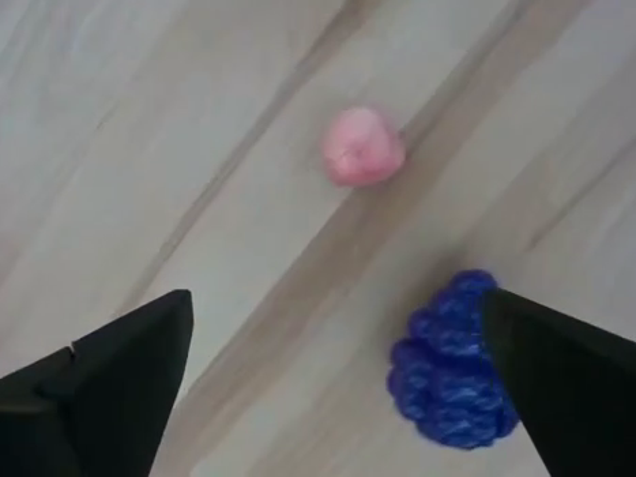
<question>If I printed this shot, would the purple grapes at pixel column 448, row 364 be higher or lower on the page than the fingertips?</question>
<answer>Lower.</answer>
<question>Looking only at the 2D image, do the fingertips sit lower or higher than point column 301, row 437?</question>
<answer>Higher.</answer>
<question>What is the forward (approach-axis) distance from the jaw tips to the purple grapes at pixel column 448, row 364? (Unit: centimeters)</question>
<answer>Approximately 3.1 centimeters.</answer>
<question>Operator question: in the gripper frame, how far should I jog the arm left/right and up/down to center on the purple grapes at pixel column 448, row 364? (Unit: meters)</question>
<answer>0.041 meters to the right, 0.038 meters down.</answer>
